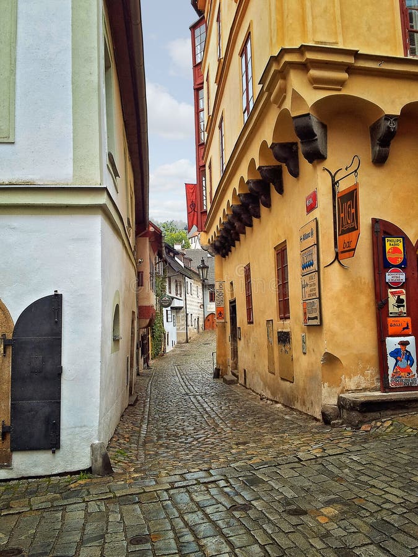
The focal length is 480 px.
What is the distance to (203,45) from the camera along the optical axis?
69.6ft

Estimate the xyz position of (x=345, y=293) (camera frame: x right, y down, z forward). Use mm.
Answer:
(1872, 208, 6617)

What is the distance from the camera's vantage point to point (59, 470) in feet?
16.0

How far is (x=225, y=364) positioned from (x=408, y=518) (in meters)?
12.9

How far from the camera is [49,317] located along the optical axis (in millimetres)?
5062

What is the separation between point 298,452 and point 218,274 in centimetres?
1171

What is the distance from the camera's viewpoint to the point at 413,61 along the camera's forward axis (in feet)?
21.3

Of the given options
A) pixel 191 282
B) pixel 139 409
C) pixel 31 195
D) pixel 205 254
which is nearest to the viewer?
pixel 31 195

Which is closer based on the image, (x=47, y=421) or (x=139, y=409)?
(x=47, y=421)

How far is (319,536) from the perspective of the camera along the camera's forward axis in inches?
133

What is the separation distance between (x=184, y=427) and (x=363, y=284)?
3719 mm

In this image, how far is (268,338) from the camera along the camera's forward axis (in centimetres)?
992

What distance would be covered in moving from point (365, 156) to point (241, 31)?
4.76 metres

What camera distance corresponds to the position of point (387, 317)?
6.63m

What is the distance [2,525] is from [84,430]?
4.21 feet

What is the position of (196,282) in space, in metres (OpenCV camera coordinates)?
(-1.25, 0.41, 48.94)

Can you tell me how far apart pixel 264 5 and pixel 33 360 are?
20.6 feet

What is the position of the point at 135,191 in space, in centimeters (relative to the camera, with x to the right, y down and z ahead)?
(-206, -243, 1352)

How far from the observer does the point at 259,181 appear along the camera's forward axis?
366 inches

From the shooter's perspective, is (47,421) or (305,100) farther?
(305,100)

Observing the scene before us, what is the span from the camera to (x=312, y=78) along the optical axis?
6.30 metres

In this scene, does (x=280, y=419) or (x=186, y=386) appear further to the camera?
(x=186, y=386)

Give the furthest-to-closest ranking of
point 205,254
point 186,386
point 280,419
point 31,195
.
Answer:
1. point 205,254
2. point 186,386
3. point 280,419
4. point 31,195
